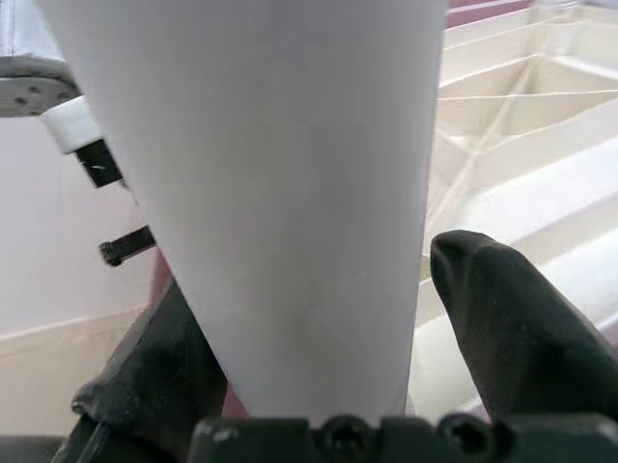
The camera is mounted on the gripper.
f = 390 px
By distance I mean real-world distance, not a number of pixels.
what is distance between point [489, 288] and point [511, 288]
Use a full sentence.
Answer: The vector from point [489, 288] to point [511, 288] has a length of 0.4 centimetres.
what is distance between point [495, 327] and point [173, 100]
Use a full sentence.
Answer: The vector from point [495, 327] to point [173, 100] has a length of 6.5 centimetres.
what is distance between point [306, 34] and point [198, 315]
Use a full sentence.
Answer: The vector from point [306, 34] to point [198, 315] has a length of 4.5 centimetres.
